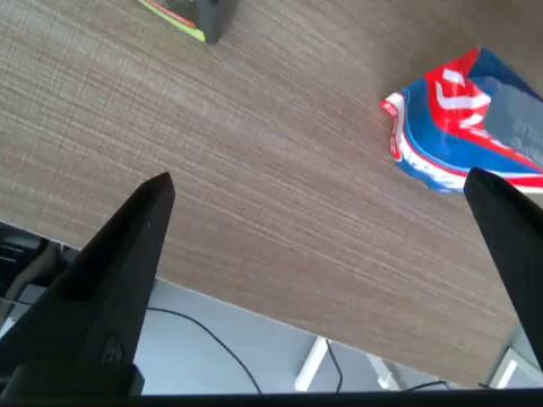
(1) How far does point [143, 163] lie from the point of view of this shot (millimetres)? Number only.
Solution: 271
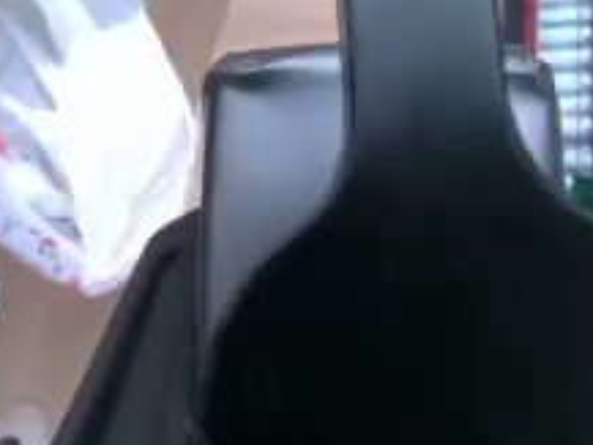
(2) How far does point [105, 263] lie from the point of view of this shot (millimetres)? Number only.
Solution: 546
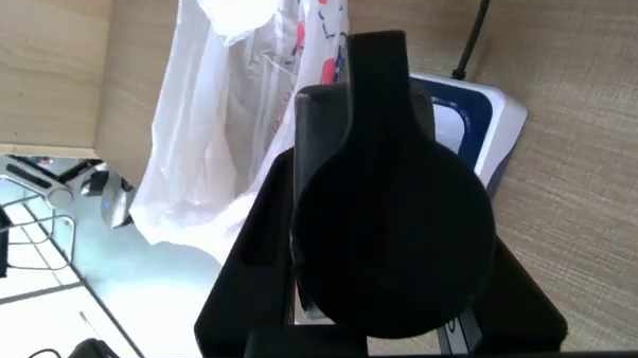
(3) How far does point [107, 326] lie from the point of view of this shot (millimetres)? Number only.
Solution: 2132
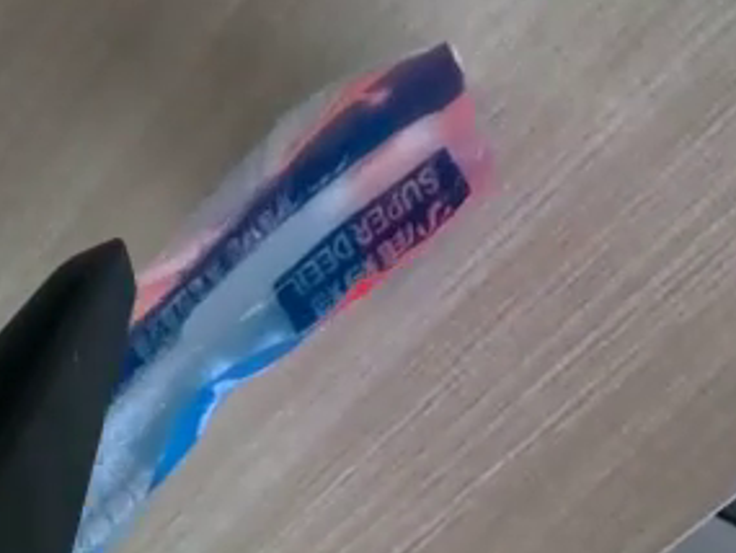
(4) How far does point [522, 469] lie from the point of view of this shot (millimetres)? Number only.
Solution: 340
